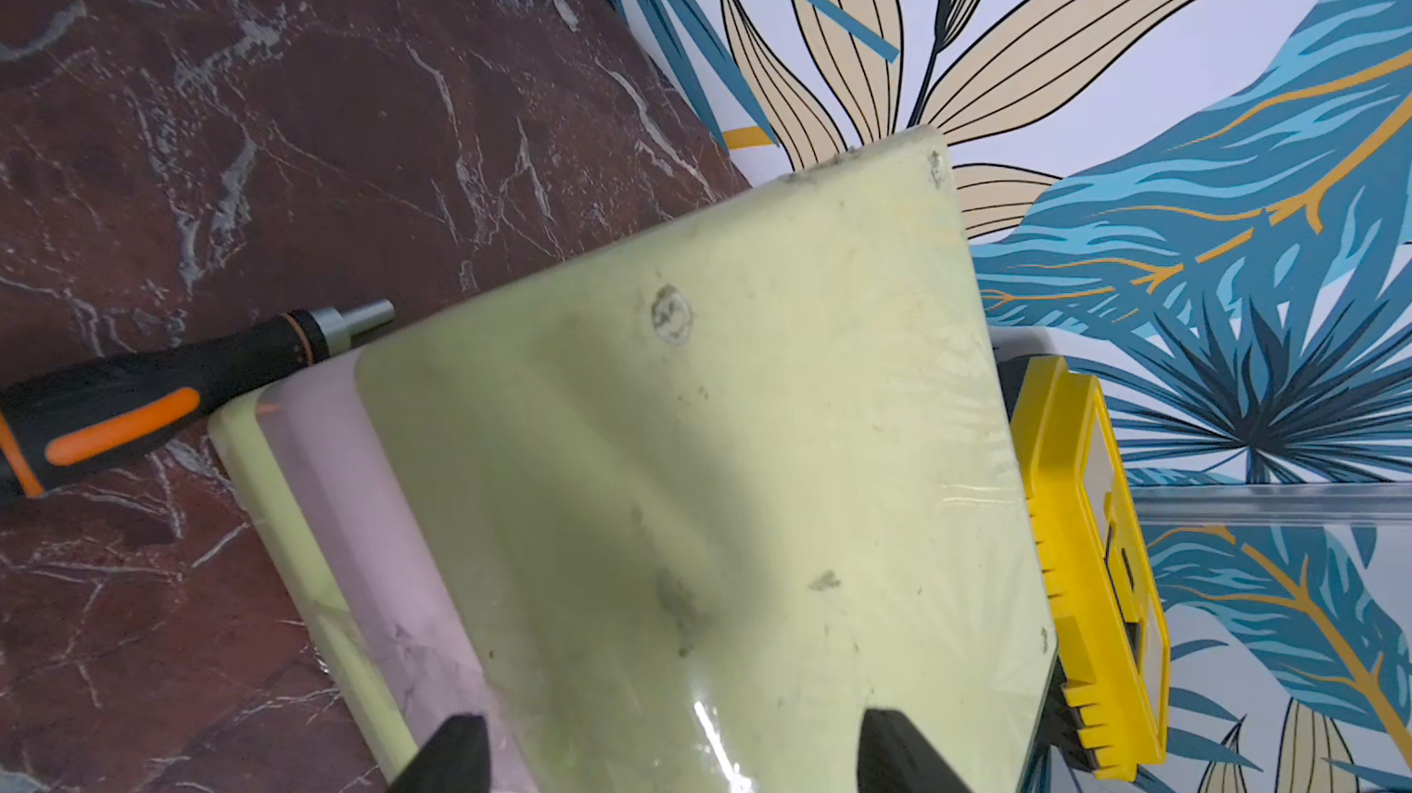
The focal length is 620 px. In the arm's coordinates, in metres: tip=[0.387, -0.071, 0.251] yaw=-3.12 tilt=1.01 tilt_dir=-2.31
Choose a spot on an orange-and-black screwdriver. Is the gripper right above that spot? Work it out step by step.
Orange-and-black screwdriver: pixel (16, 443)
Going straight down, the gripper lands at: (588, 710)
Offset right in the picture ≈ -0.072 m
Offset up in the picture ≈ 0.053 m
Picture right, in the arm's axes = (cos(yaw), sin(yaw)) = (cos(-3.12), sin(-3.12)) = (-1.000, -0.022)
Picture up, in the arm's axes = (-sin(yaw), cos(yaw)) = (0.022, -1.000)
Move = offset right × picture right + offset up × picture up = -0.072 × (-1.000, -0.022) + 0.053 × (0.022, -1.000) = (0.073, -0.051) m
New position = tip + move = (0.387, -0.071) + (0.073, -0.051) = (0.460, -0.122) m
Distance to move = √(0.073² + (-0.051)²) = 0.089 m
Lined up (within 0.02 m)? 0.089 ≥ 0.02, so no
